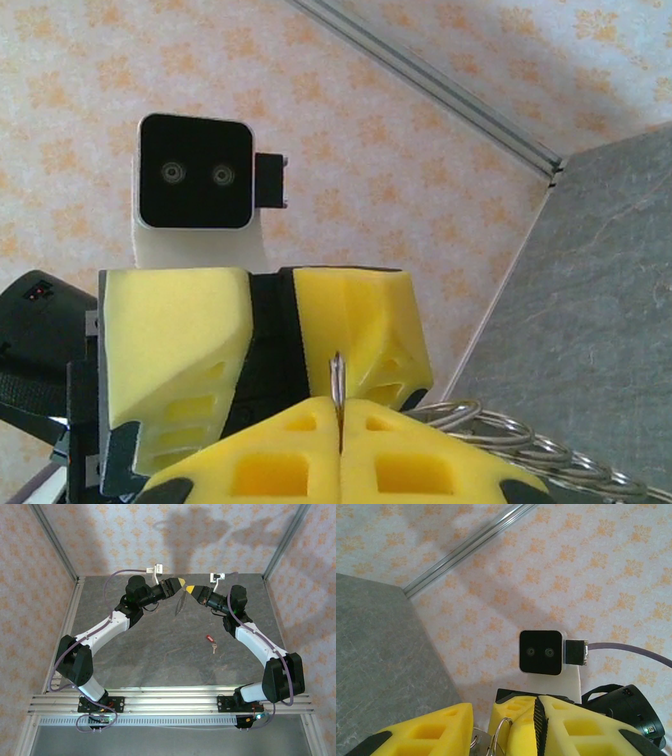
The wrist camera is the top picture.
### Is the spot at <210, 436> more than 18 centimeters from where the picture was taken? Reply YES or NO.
NO

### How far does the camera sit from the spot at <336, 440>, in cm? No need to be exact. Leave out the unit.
7

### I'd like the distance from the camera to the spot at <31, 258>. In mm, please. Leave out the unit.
699

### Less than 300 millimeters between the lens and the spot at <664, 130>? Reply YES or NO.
NO

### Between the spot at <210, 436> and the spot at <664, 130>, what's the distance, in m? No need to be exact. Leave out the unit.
0.67

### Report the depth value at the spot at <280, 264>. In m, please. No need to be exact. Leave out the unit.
0.77

